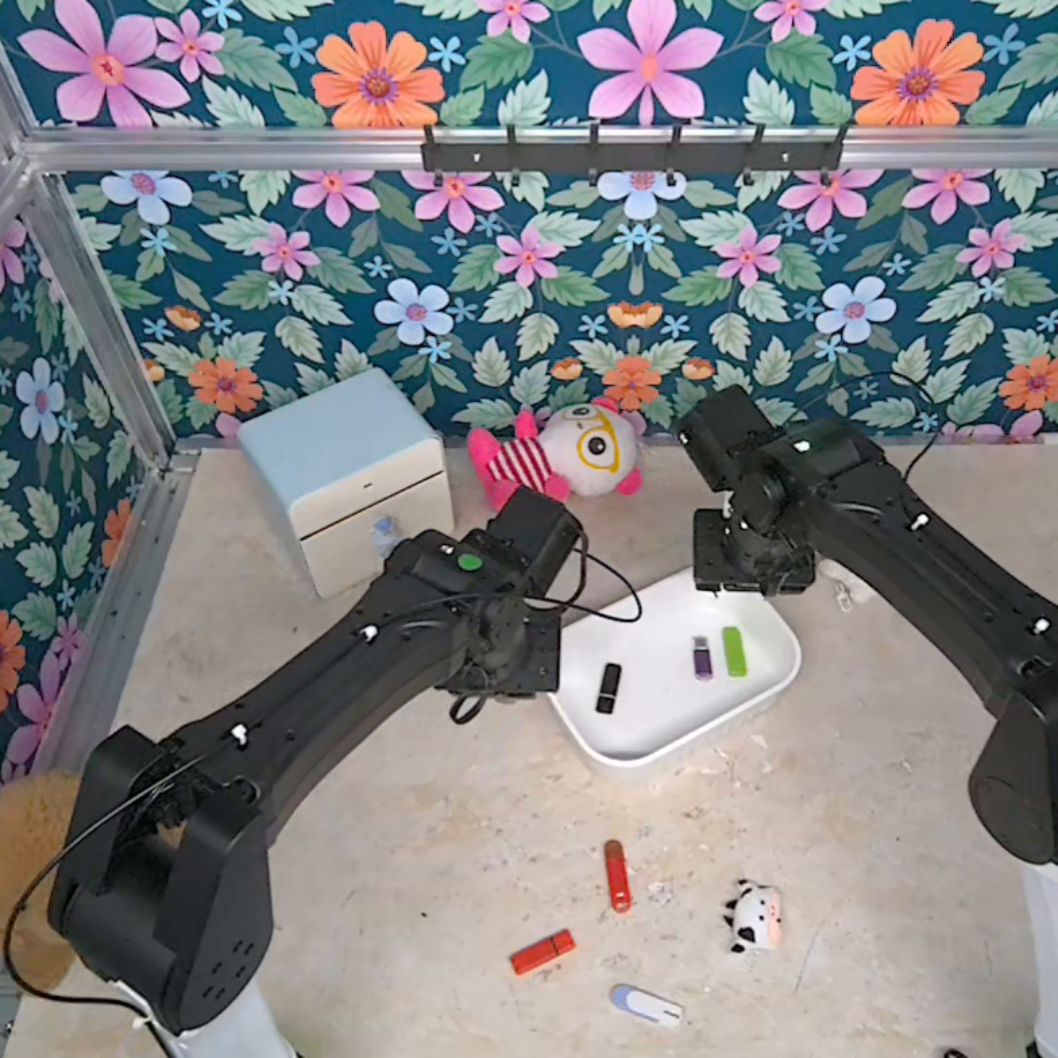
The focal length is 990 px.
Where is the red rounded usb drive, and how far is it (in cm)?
(614, 852), 90.1 cm
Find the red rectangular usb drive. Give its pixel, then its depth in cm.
(558, 945), 84.9 cm
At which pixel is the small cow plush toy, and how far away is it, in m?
(755, 916), 0.843 m
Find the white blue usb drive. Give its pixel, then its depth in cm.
(630, 999), 81.9 cm
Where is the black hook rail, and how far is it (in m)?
(440, 157), 0.941 m
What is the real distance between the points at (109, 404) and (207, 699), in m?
0.405
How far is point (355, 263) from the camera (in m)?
1.077
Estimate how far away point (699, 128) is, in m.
0.954
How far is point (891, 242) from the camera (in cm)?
105.6
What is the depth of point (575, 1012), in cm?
82.4
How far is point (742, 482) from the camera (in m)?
0.685
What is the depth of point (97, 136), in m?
0.954
